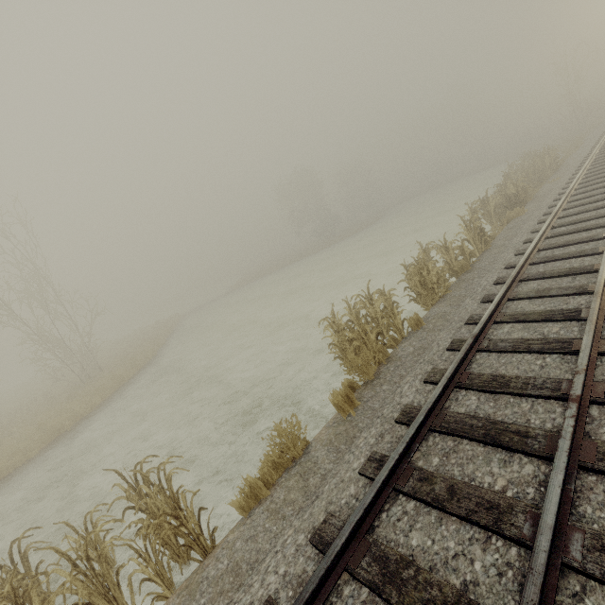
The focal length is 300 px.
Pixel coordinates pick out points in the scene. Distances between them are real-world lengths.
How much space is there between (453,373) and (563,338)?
1.74 meters

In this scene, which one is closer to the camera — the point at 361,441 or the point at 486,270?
the point at 361,441

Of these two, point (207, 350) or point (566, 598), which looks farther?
point (207, 350)

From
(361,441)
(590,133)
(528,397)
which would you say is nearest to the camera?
(528,397)

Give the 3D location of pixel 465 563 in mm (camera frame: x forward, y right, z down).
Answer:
(2678, 1443, 2314)

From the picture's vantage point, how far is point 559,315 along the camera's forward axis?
5.24 meters

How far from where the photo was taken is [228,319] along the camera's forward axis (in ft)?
79.6

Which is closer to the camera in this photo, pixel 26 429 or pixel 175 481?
pixel 175 481

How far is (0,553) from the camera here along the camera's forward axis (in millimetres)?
7570

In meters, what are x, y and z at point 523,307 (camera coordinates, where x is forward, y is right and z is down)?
(6.04, 4.41, 0.10)

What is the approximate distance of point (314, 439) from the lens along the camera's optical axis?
18.0 feet

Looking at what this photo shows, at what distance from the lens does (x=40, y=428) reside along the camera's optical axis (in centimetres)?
1470

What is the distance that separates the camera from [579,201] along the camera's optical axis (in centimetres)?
1070

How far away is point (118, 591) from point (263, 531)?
223 cm

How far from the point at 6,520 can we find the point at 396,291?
602 inches

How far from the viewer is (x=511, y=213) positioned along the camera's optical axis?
13172 mm

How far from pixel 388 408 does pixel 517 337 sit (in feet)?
8.55

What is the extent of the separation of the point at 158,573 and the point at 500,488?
15.7 ft

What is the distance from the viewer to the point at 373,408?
538 cm

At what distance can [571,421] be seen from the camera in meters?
3.21

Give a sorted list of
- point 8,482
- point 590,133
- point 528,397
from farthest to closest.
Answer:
point 590,133 > point 8,482 > point 528,397

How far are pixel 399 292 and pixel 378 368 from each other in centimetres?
702
